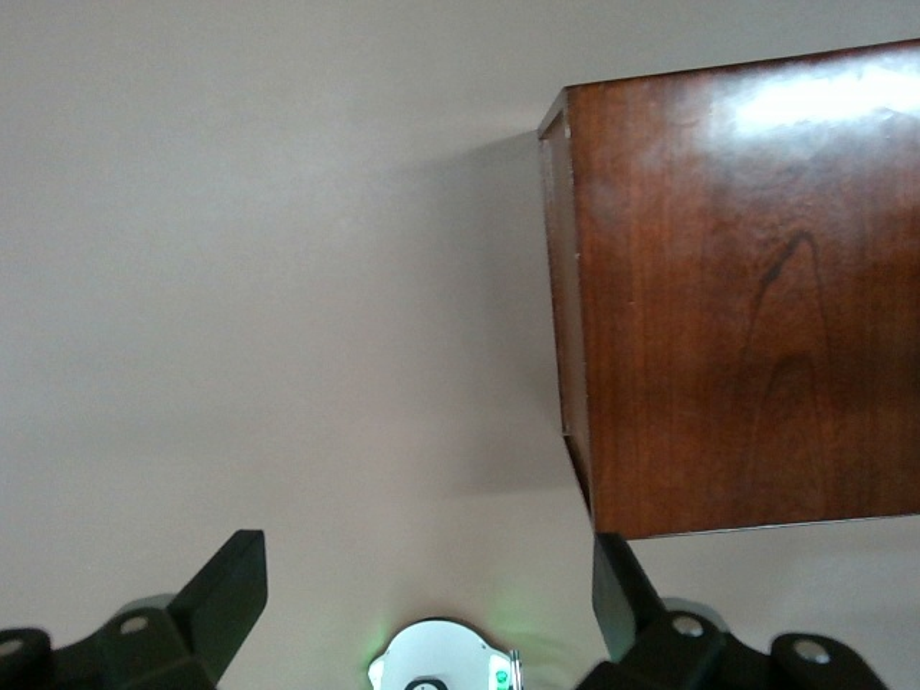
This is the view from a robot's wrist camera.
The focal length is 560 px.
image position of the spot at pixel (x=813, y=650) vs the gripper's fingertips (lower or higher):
Lower
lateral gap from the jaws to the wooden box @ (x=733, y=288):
Right by 202 mm
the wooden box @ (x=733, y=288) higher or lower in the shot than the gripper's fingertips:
Higher
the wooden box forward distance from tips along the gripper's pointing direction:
241 mm
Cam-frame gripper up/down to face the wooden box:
Up
